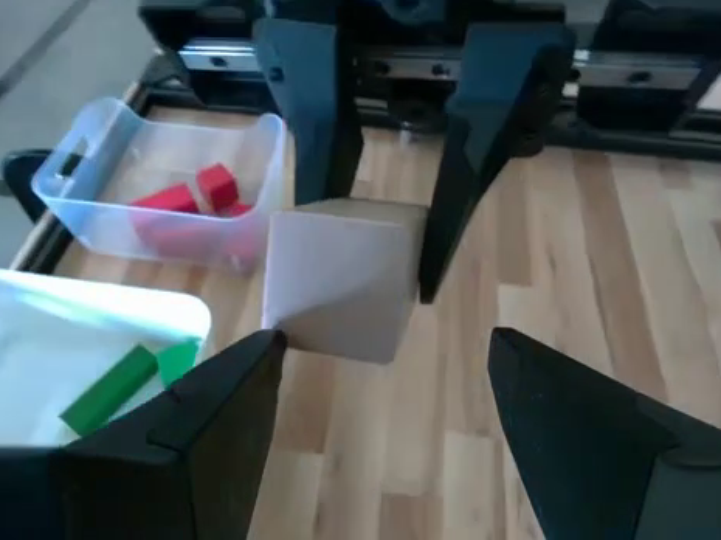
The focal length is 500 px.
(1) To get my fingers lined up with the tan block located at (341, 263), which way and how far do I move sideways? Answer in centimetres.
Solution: Around 1.1 cm left.
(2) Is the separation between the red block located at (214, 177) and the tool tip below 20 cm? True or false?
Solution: false
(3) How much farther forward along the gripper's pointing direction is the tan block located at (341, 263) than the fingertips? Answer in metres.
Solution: Still 0.007 m.
